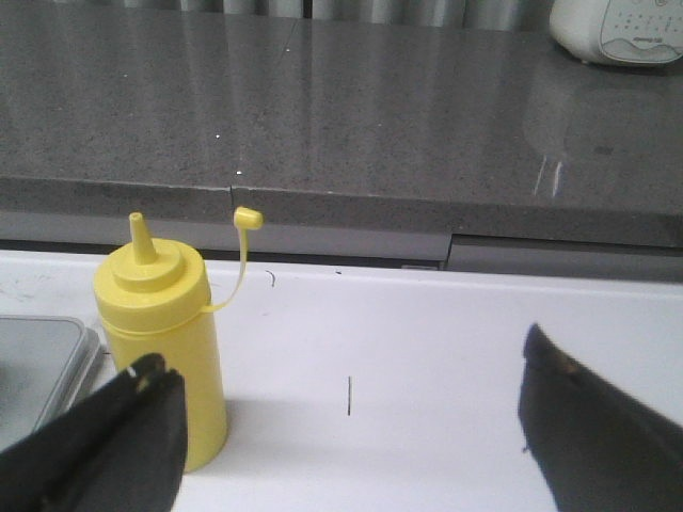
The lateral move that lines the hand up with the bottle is 103 millimeters left.
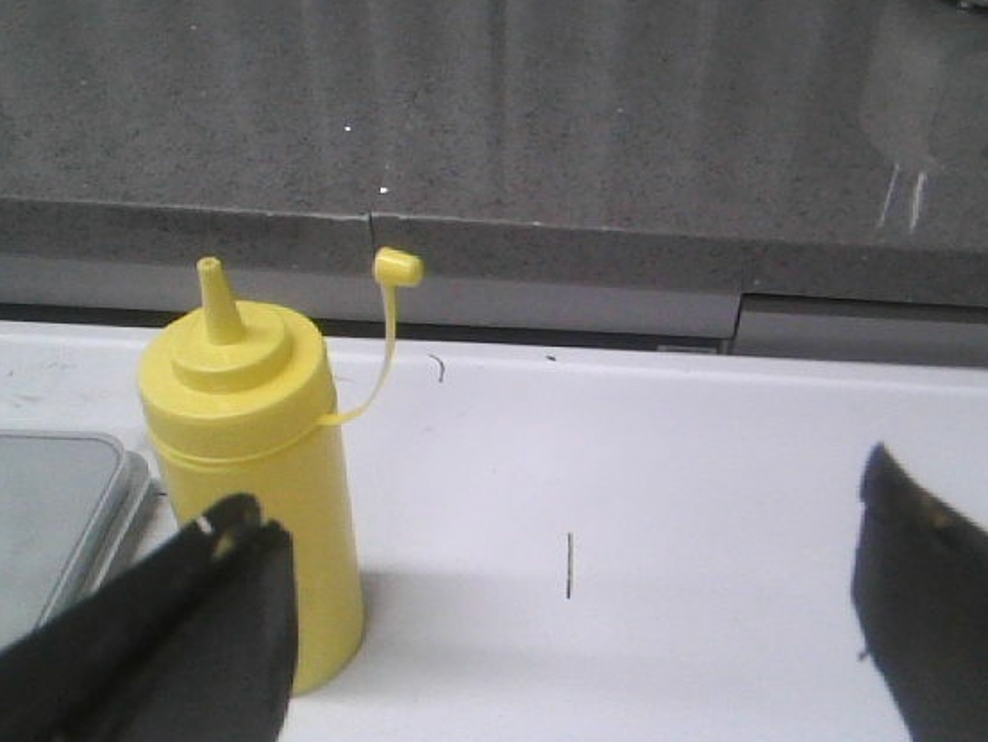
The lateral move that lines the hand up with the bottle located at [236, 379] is 103 millimeters left.
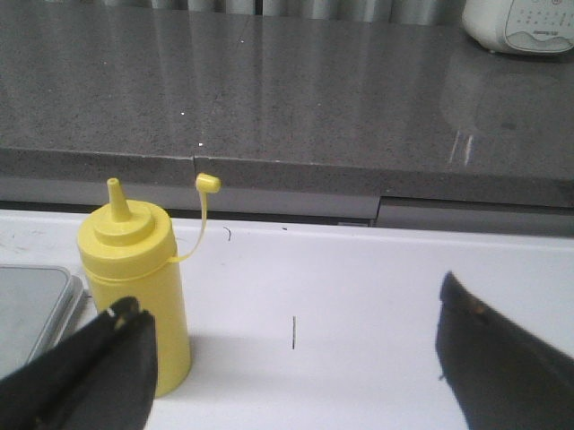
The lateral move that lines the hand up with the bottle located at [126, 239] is 103 millimeters left.
